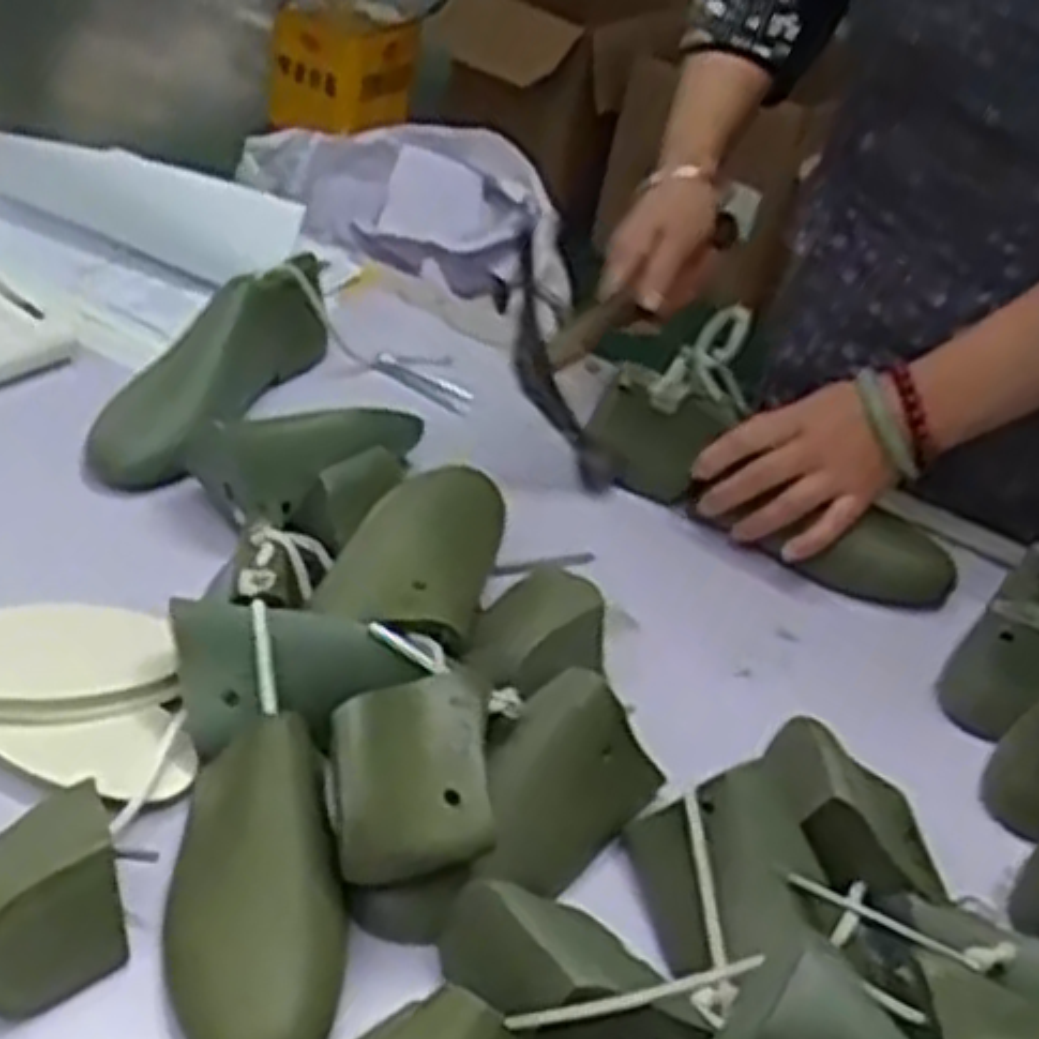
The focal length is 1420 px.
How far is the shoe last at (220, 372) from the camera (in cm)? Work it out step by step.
Opposite edges: (88, 474), (318, 280)
Physical size ~ 20.6 cm
Size in pixels = sqrt((318 - 88)**2 + (474 - 280)**2) = 301 px
Depth = focal length * physical size / size in pixels = 1420 * 20.6 / 301 = 97.2 cm
